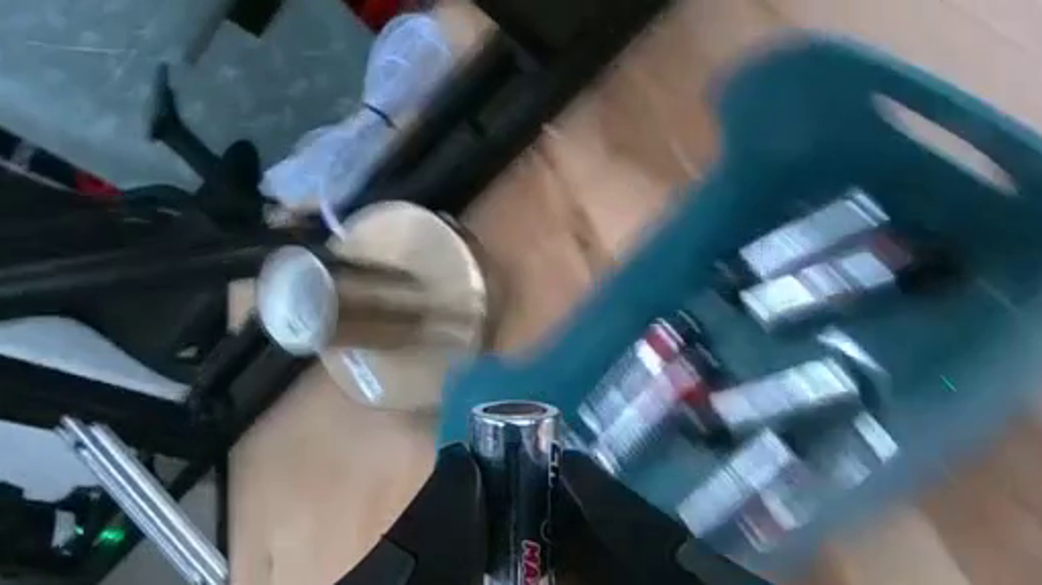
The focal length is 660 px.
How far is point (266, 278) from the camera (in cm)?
26.3
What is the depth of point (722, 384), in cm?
20.0
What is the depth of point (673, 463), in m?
0.20
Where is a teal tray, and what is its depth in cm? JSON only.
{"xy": [965, 343], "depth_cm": 16.6}
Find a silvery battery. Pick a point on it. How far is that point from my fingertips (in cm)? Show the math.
Where the fingertips would meet: pixel (529, 480), depth ≈ 10.9 cm
Silvery battery: pixel (806, 294), depth ≈ 18.7 cm
Forward = object depth − fingertip depth = 18.7 − 10.9 = 7.8 cm
Right of the fingertips ≈ 8.6 cm
Down from the fingertips ≈ -3.9 cm
Distance = √(forward² + right² + down²) = √(7.8² + 8.6² + (-3.9)²) = 12.2 cm
